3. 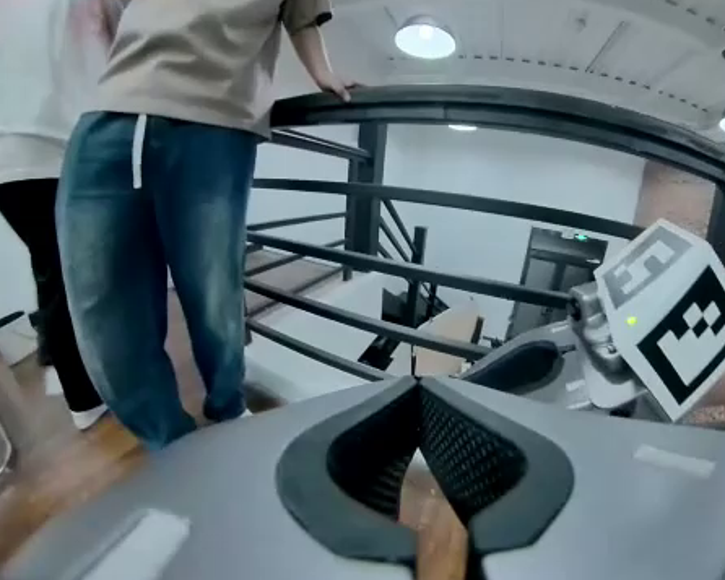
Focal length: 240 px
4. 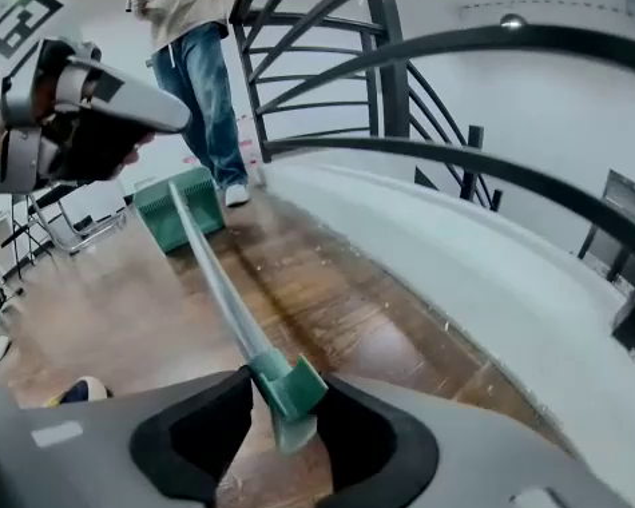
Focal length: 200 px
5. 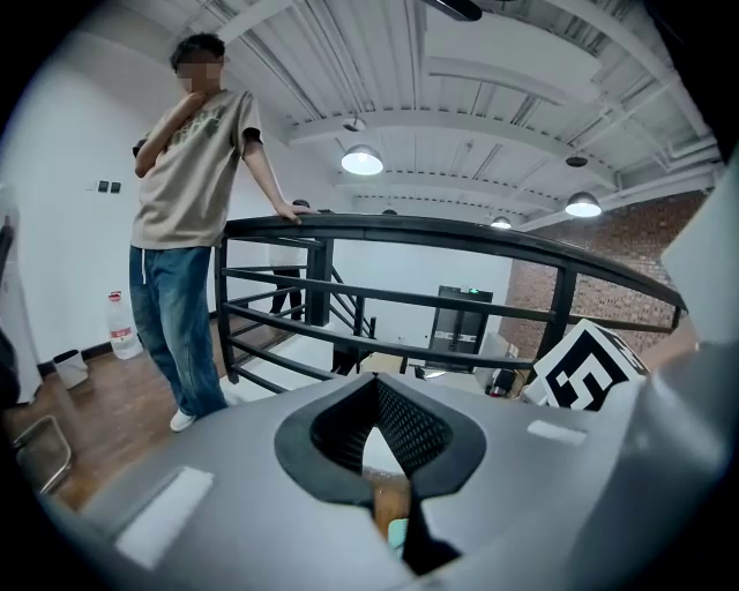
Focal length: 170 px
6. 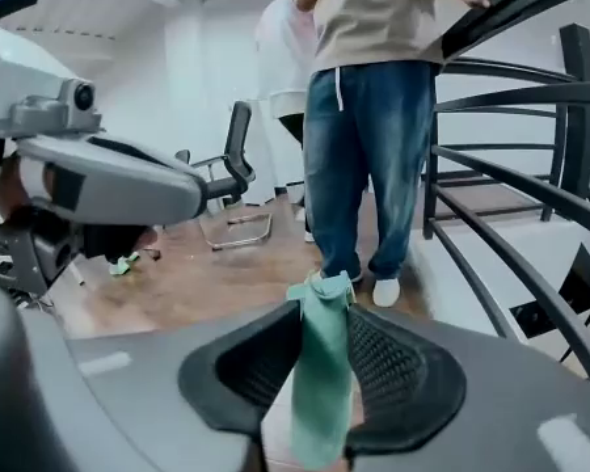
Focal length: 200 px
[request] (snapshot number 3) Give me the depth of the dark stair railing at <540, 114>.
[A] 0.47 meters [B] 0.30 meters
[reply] B
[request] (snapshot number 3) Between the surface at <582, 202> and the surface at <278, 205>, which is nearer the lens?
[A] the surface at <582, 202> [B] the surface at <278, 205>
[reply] B
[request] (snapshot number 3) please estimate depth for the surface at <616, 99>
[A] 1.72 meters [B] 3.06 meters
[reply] A
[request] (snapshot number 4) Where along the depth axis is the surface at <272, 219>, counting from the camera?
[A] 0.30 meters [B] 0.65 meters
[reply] B
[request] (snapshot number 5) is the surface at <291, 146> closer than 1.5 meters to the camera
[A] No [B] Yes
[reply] A
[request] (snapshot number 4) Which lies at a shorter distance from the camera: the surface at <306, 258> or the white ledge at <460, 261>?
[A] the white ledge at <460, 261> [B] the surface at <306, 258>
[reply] A
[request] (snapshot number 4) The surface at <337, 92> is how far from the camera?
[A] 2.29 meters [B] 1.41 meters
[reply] A
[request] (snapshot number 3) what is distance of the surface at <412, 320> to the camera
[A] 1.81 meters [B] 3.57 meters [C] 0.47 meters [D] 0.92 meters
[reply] B
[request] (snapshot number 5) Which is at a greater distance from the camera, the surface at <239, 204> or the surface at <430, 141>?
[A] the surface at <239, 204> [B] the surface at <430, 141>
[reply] B
